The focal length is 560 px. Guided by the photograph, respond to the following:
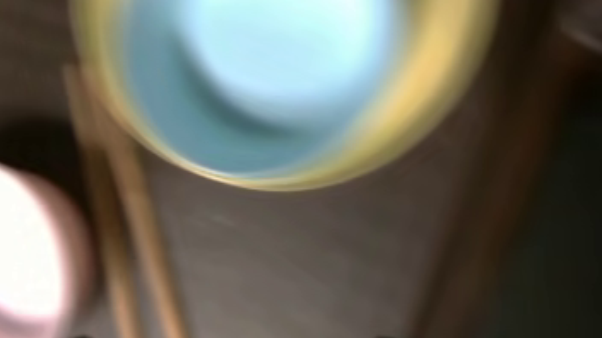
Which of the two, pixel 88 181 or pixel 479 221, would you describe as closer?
pixel 479 221

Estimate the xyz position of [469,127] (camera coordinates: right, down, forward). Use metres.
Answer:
(0.076, -0.019, 0.266)

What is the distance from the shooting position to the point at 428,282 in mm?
273

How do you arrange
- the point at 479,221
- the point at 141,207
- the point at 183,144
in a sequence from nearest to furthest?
the point at 183,144 < the point at 479,221 < the point at 141,207

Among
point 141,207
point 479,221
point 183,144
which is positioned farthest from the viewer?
point 141,207

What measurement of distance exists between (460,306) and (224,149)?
0.439 feet

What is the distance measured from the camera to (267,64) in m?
0.274

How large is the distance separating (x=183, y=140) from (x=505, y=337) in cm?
17.6

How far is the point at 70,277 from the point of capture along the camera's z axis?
10.55 inches

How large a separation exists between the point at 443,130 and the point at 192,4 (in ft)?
0.444

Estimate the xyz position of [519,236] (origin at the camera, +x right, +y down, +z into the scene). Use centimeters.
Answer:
(9.8, 3.1, 26.8)

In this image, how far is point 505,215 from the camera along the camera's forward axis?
10.53 inches

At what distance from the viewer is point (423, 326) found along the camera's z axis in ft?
0.900

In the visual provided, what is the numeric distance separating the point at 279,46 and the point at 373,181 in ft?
0.261

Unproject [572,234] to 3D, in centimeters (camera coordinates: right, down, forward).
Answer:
(12.0, 3.0, 26.5)

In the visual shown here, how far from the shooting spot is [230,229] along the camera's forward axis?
11.19 inches

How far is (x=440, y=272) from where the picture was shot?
0.272 metres

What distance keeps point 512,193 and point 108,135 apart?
201 millimetres

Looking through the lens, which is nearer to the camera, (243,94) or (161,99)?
(161,99)

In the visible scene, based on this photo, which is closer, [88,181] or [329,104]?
[329,104]

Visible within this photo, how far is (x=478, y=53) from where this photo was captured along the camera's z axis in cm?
26.4

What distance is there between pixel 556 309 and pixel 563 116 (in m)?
0.088

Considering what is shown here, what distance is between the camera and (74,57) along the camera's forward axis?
288 millimetres
